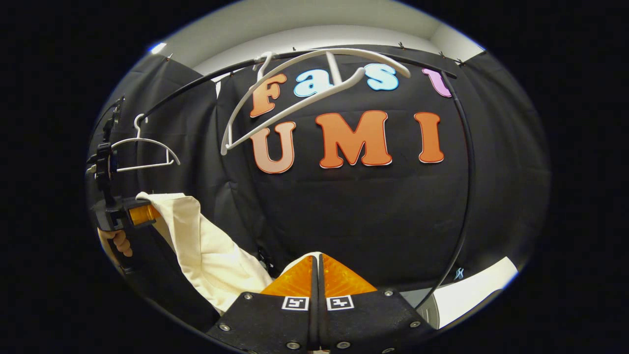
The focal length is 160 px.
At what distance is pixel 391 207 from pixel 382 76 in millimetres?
930

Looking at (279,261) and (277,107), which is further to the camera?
(279,261)

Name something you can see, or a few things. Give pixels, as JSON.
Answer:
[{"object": "garment", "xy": [206, 245]}, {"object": "bare white hanger", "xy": [295, 93]}]

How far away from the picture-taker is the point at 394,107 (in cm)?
73.8

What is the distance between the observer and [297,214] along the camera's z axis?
3.253 ft

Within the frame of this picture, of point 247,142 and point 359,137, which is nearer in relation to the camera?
point 359,137

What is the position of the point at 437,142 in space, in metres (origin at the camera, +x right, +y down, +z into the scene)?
(0.724, -0.261, 0.698)

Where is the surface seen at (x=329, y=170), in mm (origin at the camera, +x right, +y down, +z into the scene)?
(77, -68, 882)

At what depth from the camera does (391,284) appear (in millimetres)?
865

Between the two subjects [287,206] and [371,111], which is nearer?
[371,111]

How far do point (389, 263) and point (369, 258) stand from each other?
0.535 feet

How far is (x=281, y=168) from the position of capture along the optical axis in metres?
0.95

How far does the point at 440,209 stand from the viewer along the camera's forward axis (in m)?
0.73

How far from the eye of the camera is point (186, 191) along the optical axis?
0.72 m

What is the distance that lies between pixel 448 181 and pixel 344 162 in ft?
2.23

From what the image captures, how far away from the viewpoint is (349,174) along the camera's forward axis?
0.86 metres

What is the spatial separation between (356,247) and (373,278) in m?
0.37

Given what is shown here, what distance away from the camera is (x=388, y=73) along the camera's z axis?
705mm
